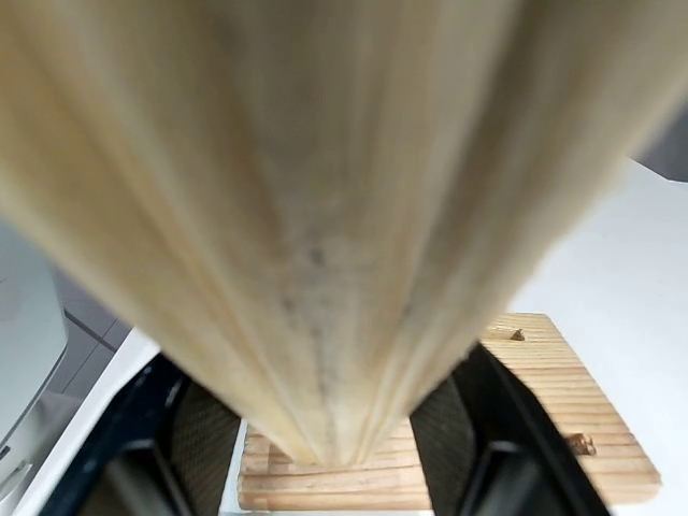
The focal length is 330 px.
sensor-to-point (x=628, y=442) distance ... 15.3 cm.
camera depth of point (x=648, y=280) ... 34.2 cm.
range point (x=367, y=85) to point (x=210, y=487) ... 8.1 cm.
